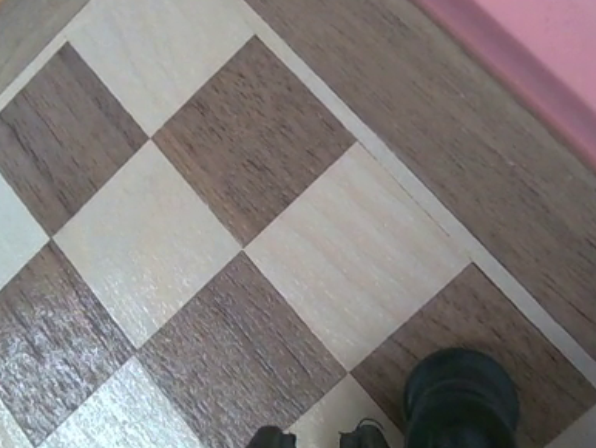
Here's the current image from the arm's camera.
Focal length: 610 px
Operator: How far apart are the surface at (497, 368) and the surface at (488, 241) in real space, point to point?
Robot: Roughly 22 mm
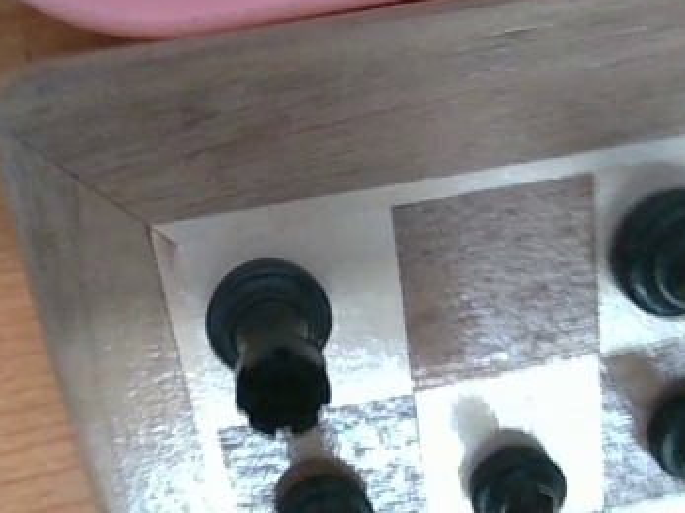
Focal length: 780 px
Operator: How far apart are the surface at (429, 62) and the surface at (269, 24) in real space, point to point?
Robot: Roughly 22 mm
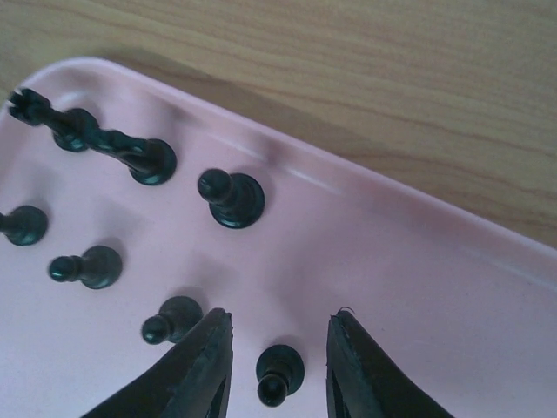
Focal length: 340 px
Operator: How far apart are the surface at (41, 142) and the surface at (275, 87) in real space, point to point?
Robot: Roughly 98 mm
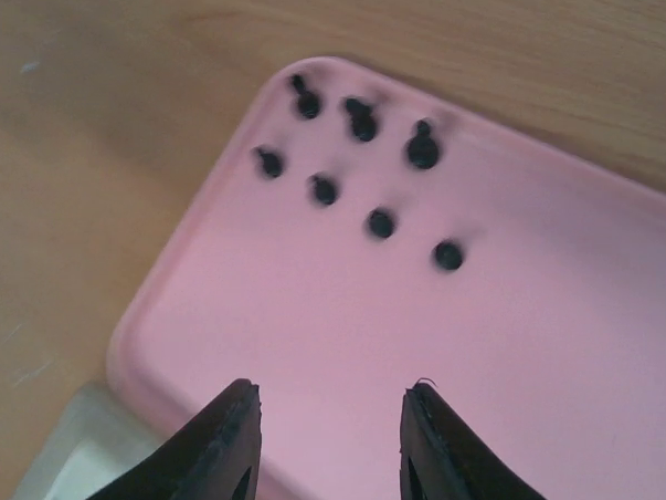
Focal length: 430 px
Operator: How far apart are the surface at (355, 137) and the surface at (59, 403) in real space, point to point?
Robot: Roughly 228 mm
